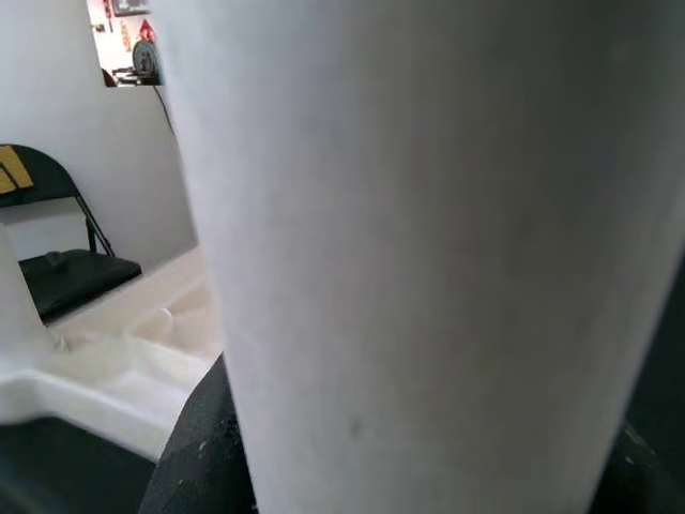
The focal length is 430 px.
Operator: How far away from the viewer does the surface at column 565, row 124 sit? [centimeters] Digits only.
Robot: 4.5
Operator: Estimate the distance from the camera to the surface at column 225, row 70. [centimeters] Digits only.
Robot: 4.8
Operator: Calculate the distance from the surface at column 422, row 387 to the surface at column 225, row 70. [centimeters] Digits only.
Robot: 4.4
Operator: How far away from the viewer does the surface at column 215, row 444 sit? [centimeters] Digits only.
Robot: 6.5
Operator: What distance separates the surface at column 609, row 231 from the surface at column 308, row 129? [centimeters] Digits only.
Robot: 3.6
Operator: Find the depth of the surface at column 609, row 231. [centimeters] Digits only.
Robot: 4.9
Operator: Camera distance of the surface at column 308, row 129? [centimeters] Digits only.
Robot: 4.6
